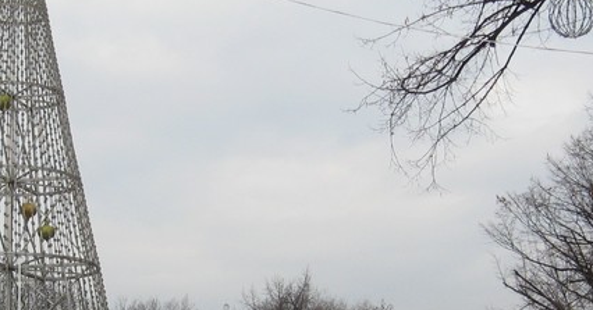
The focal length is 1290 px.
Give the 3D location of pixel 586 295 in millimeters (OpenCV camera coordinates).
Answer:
(5612, 2722, 25263)

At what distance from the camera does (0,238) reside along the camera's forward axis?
2065cm

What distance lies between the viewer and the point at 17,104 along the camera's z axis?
69.3ft

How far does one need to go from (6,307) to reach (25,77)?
3.88m

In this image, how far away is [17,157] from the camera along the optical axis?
21.0m

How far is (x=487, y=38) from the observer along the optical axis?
1027 cm

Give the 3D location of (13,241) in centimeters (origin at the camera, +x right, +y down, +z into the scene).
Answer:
(-455, 139, 2058)

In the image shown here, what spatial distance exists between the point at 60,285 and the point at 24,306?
2.22 ft

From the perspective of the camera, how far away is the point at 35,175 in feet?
68.8

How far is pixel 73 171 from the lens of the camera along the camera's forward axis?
2133 cm

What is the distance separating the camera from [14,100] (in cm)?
2107

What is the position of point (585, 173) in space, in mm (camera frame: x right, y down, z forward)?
(6106, 383, 27611)

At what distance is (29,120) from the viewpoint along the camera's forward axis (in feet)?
69.6

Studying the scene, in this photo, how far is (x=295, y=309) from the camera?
45923mm
